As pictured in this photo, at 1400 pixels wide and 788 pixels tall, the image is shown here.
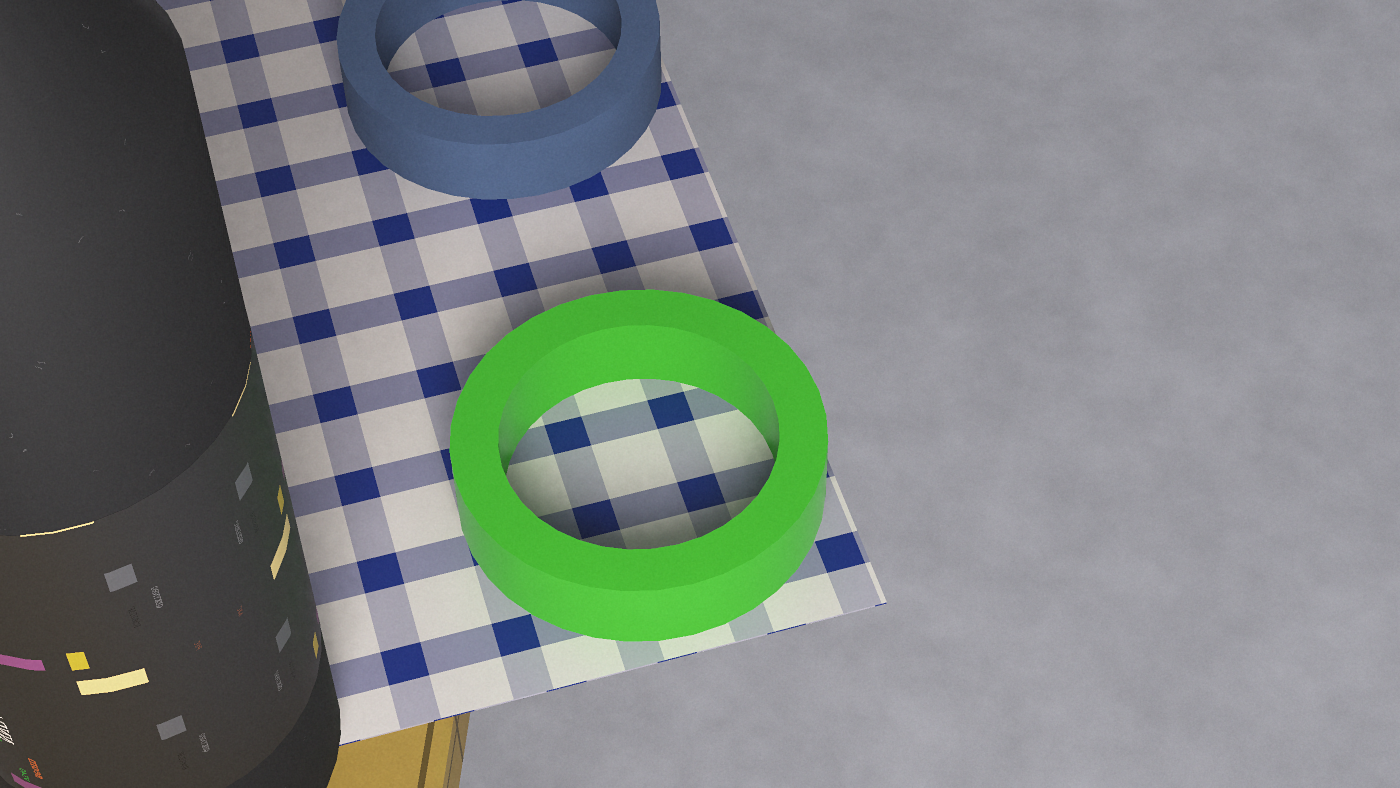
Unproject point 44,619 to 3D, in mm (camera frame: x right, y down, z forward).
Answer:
(-137, 47, 531)

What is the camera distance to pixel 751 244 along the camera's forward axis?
77.97 inches

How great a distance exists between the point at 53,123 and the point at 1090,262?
1.576 m

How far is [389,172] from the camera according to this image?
779mm

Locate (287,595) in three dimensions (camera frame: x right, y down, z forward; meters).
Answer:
(-0.095, 0.046, 0.585)

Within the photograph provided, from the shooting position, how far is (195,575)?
540mm

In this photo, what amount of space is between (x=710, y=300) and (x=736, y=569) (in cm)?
9.1

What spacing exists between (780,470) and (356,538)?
0.118 metres

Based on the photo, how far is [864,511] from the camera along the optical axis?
71.72 inches

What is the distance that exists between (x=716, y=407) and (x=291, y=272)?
136 mm

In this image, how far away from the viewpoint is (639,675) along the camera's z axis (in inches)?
68.45

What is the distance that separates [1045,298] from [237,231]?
1.246 meters

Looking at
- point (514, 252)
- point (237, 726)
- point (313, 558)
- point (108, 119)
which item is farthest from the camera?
point (514, 252)

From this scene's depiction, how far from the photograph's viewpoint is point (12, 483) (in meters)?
0.494

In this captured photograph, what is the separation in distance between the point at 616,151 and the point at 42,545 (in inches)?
12.06

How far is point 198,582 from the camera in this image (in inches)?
21.37

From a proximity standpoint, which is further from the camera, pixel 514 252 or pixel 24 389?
pixel 514 252

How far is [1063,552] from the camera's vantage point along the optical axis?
179.8cm

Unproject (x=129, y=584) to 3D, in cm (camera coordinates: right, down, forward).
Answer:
(-11.9, 4.0, 52.9)

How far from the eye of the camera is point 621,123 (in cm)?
77.1

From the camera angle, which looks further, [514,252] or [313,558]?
[514,252]

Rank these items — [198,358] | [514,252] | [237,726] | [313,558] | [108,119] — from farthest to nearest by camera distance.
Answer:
[514,252] → [313,558] → [237,726] → [198,358] → [108,119]
